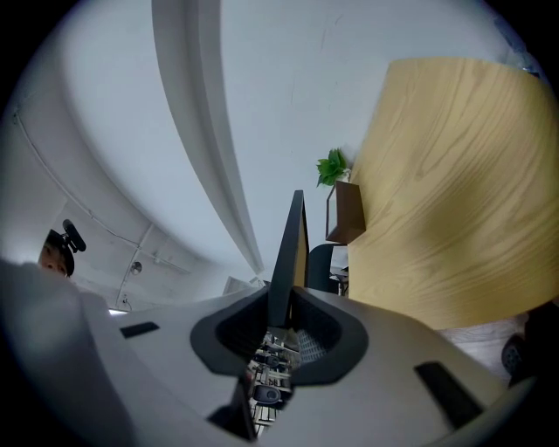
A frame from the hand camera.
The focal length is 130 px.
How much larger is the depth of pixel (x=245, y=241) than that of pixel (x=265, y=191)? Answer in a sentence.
The difference in camera distance, pixel (x=245, y=241) minus pixel (x=265, y=191), is 837 mm.
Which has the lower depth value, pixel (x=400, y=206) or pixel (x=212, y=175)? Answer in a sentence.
Of pixel (x=400, y=206) and pixel (x=212, y=175), the one in front from the camera's view is pixel (x=400, y=206).
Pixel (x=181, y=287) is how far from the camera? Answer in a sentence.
From where the picture was taken, pixel (x=181, y=287) is about 2736 mm away.
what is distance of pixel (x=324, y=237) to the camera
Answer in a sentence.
The depth of pixel (x=324, y=237) is 1194 mm.
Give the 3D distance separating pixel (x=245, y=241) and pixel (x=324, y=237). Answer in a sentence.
The distance separating pixel (x=245, y=241) and pixel (x=324, y=237) is roughly 1004 mm.
